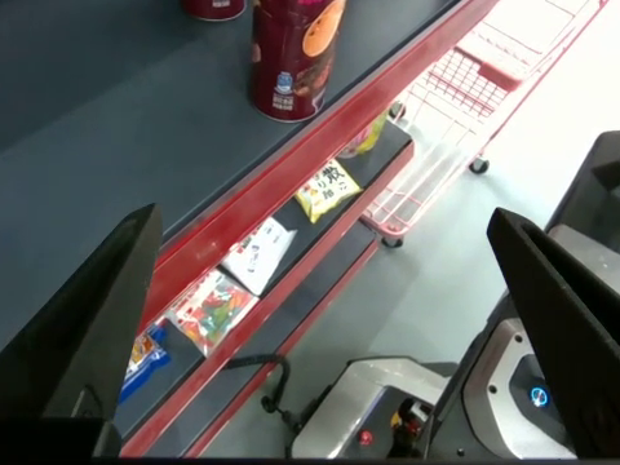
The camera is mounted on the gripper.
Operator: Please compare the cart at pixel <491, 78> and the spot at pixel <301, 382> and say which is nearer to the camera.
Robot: The cart at pixel <491, 78>
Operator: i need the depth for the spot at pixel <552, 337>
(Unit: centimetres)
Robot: 9.9 centimetres
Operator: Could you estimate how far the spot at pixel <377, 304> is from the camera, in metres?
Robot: 1.336 metres
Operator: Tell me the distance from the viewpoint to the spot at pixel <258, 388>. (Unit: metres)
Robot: 1.115 metres
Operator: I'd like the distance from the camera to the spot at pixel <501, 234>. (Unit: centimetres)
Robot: 12.4 centimetres
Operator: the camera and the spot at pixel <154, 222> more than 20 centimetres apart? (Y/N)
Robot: N
